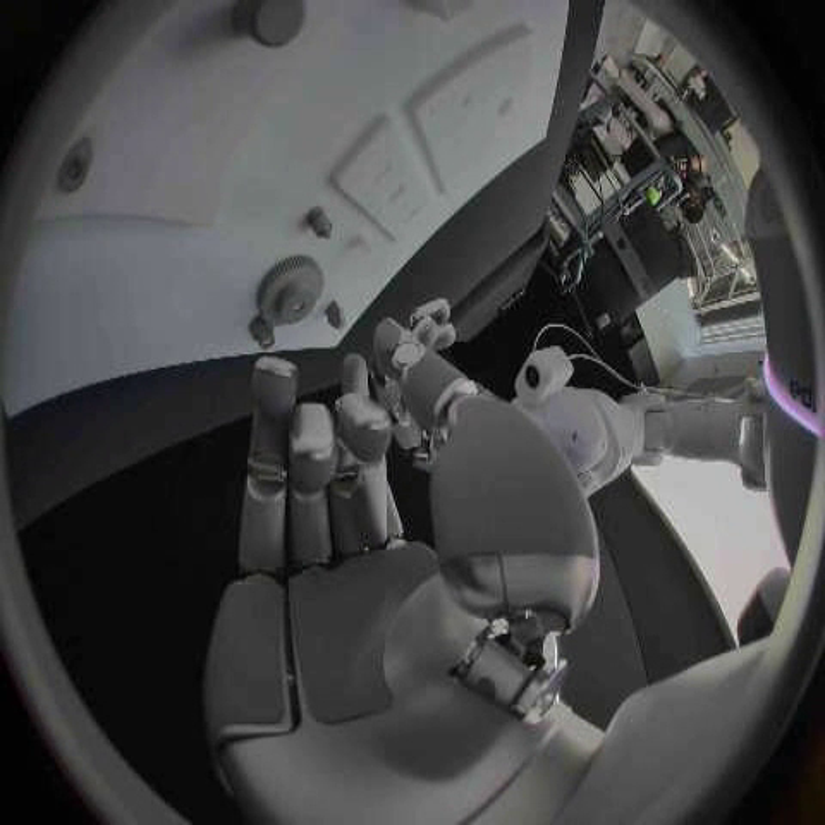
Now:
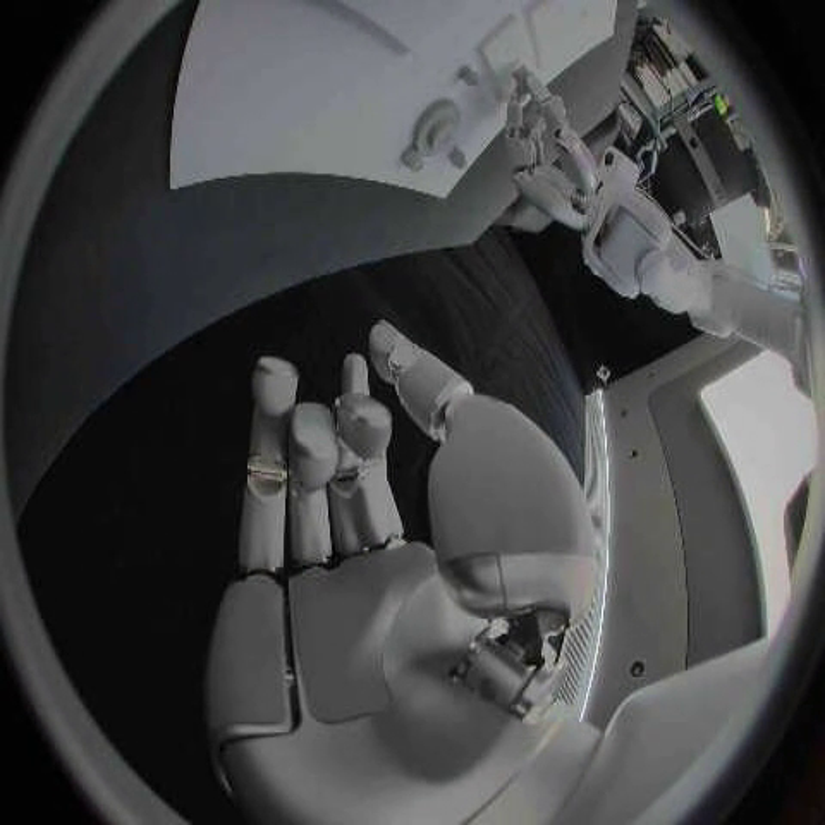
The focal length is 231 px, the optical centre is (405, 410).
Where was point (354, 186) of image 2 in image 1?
[200, 365]
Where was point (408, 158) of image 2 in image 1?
[257, 331]
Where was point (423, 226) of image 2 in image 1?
[317, 370]
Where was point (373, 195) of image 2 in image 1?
[231, 365]
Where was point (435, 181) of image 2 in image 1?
[316, 335]
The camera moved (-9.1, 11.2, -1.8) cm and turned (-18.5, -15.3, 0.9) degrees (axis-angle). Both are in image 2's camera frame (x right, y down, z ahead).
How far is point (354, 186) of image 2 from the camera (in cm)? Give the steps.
Same point in image 1: (200, 365)
Lens distortion: too large to triangulate
Depth ≈ 21.1 cm
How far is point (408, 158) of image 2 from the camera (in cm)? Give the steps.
Same point in image 1: (257, 331)
Lens distortion: too large to triangulate
Depth ≈ 20.0 cm
